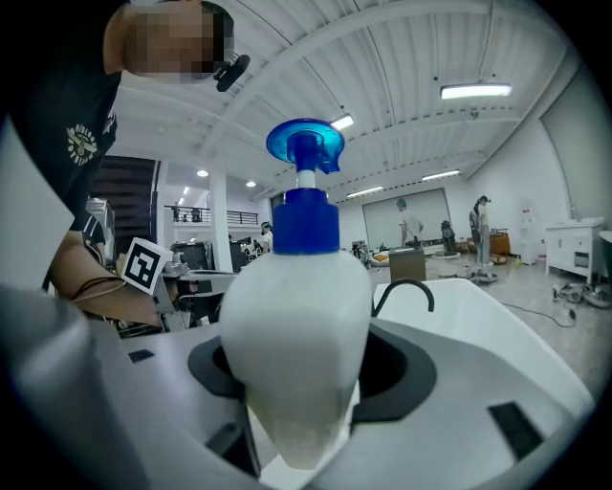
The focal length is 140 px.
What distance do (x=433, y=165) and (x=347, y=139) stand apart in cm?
292.1

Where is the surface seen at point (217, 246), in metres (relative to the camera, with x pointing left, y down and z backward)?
(1.428, 0.025, -2.037)

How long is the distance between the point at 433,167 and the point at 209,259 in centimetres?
610.6

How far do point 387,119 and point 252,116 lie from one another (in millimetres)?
2082

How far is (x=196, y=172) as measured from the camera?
5119mm

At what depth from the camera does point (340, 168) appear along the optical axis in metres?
3.41

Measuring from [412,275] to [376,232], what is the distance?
458.6cm

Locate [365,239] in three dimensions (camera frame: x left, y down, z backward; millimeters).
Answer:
(-2486, -224, -6037)

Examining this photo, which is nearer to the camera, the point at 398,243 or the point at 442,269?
the point at 442,269

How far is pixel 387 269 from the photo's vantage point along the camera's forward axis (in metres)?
4.09

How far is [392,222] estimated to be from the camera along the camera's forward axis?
5.42 m

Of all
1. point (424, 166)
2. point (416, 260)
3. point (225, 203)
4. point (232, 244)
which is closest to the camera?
point (416, 260)

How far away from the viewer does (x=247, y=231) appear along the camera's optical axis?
9.39 meters

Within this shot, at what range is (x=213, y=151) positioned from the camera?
2.00 m

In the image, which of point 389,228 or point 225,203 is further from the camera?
point 389,228

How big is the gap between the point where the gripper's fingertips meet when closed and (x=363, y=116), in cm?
274.5

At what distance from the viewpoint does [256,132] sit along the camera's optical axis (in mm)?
1854

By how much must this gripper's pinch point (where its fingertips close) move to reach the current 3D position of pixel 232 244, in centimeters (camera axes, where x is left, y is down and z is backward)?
(147.4, -6.0, -251.3)

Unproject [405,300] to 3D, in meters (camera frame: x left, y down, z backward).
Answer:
(-0.754, 0.428, -0.956)

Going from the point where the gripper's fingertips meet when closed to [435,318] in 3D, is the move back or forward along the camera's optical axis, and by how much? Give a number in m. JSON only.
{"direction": "forward", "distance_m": 0.632}

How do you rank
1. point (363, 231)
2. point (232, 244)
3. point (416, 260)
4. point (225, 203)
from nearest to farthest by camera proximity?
1. point (416, 260)
2. point (225, 203)
3. point (232, 244)
4. point (363, 231)

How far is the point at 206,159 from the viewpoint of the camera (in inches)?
76.06

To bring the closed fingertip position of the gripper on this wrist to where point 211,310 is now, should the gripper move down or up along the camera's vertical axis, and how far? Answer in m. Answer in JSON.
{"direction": "down", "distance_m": 0.072}

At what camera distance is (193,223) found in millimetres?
6353

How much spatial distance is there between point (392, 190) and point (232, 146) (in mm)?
5599

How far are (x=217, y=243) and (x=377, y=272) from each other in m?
4.07

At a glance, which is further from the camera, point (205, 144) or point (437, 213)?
point (437, 213)
